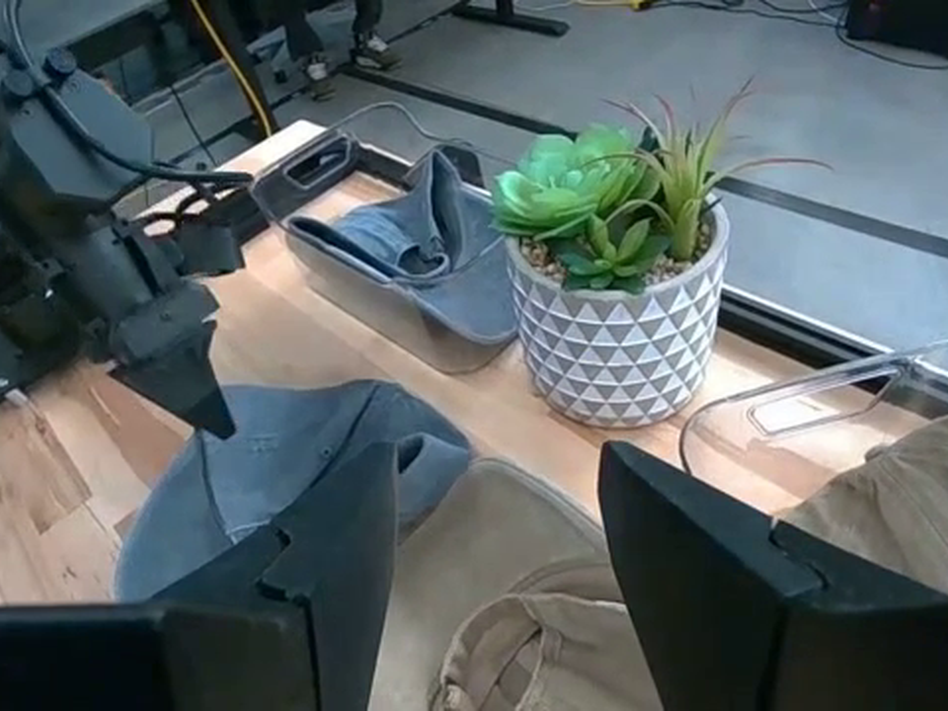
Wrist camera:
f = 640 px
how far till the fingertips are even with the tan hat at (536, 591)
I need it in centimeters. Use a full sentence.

Counting only the direction the gripper points, the tan hat at (536, 591) is ahead of the jaw tips by 17 cm.

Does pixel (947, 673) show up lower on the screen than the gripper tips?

Yes.

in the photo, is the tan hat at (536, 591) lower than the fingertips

Yes.

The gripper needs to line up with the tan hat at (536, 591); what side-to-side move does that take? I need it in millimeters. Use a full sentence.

To be in line with the tan hat at (536, 591), the fingertips should slide 36 mm right.

